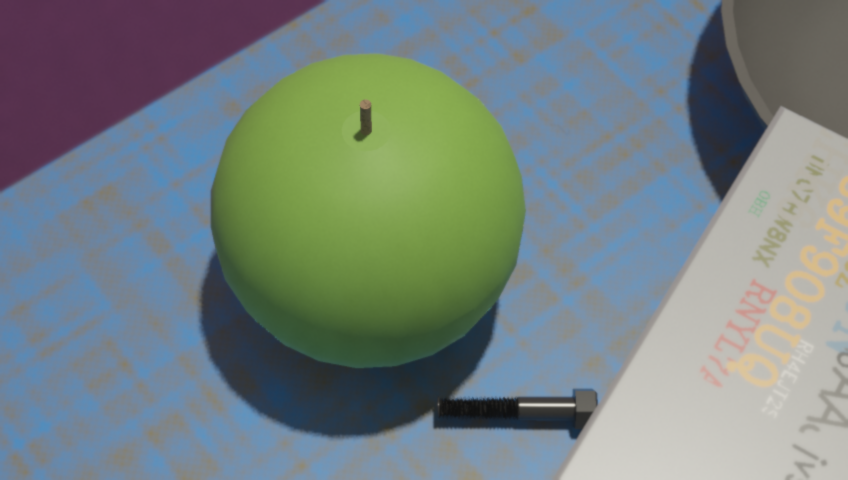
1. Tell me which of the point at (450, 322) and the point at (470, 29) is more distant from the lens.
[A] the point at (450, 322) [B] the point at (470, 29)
B
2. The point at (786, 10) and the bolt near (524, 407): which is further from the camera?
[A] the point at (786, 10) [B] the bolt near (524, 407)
A
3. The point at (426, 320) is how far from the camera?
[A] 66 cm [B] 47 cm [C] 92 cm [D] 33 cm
D
